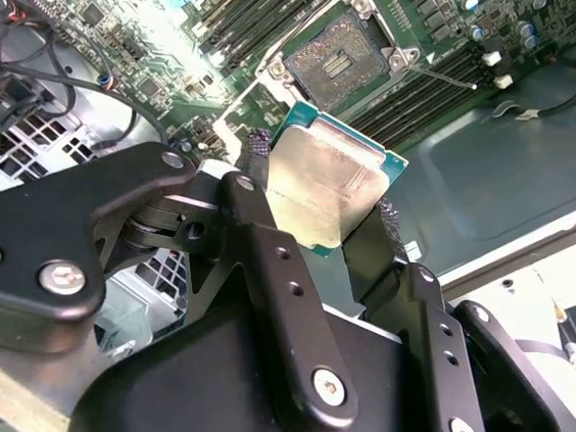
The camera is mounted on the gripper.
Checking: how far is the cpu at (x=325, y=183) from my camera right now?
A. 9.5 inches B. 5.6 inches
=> B
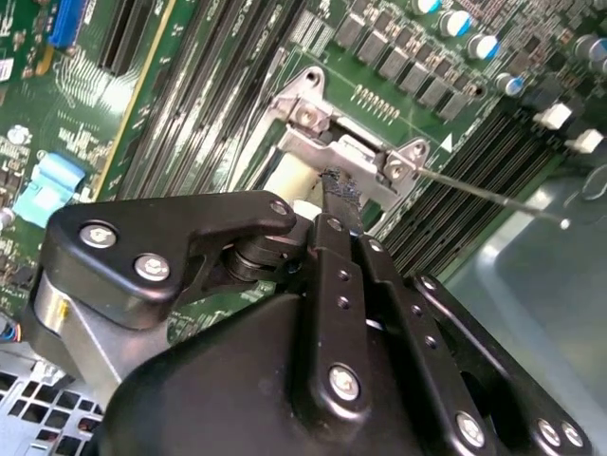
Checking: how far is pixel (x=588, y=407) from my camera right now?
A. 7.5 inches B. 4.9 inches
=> B
